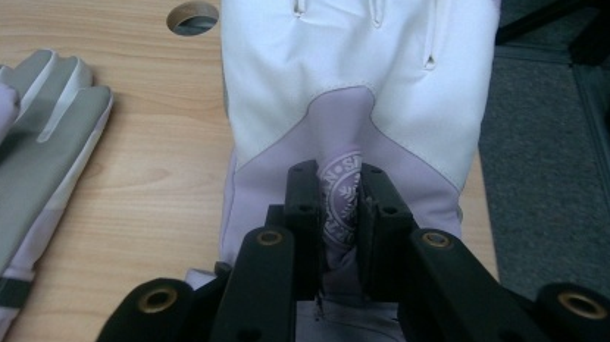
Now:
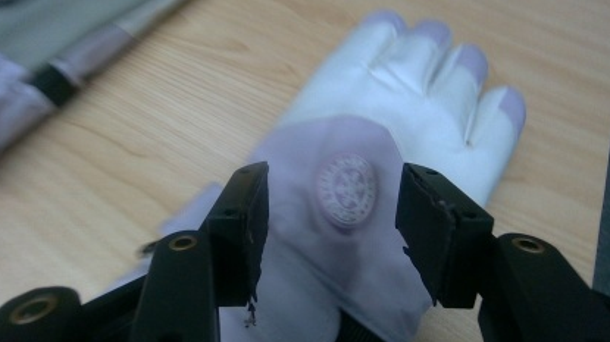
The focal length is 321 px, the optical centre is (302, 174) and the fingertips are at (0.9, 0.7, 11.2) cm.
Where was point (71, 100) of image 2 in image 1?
[30, 292]
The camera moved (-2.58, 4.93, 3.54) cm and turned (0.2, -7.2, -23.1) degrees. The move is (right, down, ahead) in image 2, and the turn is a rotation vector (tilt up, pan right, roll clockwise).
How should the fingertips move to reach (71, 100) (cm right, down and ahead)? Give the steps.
Same point in image 1: (30, 292)
Lens distortion: small
Without the rotation = (30, 292) rotated by (-0.2, 7.2, 23.1) degrees = (71, 184)
Shift in y = 184 − 100 = 84 px
Pixels from centre = 184 − 174 = 10 px
Depth = (focal length × move down − pixels from centre × move ahead) ÷ shift = (321 × 4.93 − 10 × 3.54) ÷ 84 = (1582.53 − 35.4) ÷ 84 = 1547.13 ÷ 84 = 18.4 cm
Right of the camera ≈ -13.4 cm
Down from the camera ≈ -4.3 cm
From the fingertips = (right, down, depth) − fingertips = (-13.4, -4.3, 18.4) − (0.9, 0.7, 11.2) = (-14.3, -5.0, 7.2) cm
Between the fingers? no
